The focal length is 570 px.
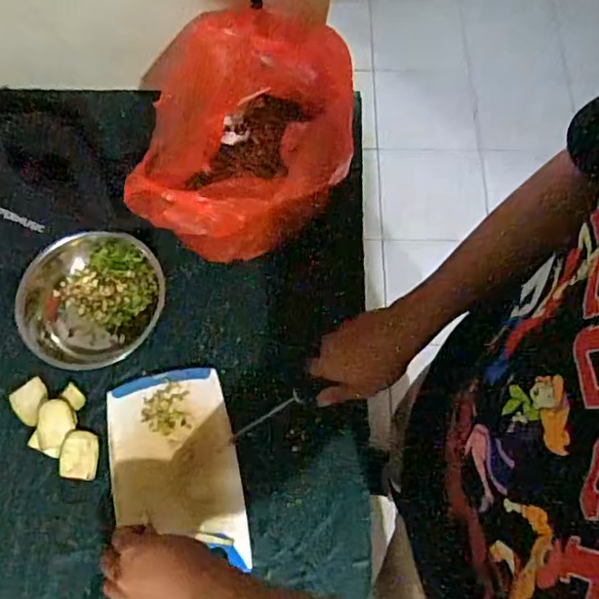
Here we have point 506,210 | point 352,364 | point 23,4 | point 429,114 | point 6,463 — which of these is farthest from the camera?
point 429,114

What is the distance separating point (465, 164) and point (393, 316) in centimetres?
113.3

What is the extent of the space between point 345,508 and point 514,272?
1.128ft

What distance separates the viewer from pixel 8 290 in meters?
0.719

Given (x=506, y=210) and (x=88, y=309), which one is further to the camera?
(x=88, y=309)

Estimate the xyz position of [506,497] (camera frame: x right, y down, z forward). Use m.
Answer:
(0.126, 0.119, 0.361)

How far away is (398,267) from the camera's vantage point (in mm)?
1618

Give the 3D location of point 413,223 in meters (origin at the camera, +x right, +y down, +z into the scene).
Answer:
(0.312, -0.211, 1.581)

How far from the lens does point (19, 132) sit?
71.8 cm

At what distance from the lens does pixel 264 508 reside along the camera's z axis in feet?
2.223

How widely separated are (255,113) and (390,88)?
74.7 centimetres

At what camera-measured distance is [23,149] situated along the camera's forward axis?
0.720 meters

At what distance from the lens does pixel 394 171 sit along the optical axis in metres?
1.574

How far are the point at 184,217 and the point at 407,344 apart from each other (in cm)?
25.7

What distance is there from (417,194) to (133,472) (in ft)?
3.852

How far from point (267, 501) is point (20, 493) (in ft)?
0.954

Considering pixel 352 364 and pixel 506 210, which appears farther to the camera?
pixel 352 364

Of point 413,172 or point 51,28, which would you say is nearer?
point 51,28

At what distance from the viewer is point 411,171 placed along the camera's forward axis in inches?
62.76

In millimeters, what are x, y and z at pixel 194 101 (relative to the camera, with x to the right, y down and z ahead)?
(-141, -268, 754)

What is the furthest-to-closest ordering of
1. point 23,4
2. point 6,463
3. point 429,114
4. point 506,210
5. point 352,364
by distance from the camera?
point 429,114
point 23,4
point 6,463
point 352,364
point 506,210

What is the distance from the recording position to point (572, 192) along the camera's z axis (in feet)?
1.470

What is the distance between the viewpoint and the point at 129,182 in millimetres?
574
